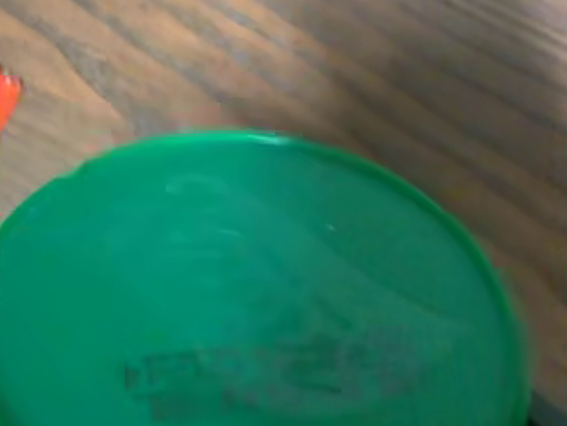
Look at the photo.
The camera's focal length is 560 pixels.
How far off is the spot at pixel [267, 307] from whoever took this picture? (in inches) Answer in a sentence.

Along the camera's viewing axis, the spot at pixel [267, 307] is 2.8 in out.

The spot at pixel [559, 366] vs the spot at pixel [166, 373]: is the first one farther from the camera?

Yes

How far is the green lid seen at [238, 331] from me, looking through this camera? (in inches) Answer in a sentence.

Seen from the camera, the green lid seen at [238, 331] lies at a depth of 2.7 in.

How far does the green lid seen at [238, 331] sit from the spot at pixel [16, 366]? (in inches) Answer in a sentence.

Between the spot at pixel [16, 366] and the green lid seen at [238, 331], the distance is 1.0 in.

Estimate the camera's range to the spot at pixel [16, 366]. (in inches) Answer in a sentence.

Relative to the camera, the spot at pixel [16, 366] sits at a depth of 2.4 in.

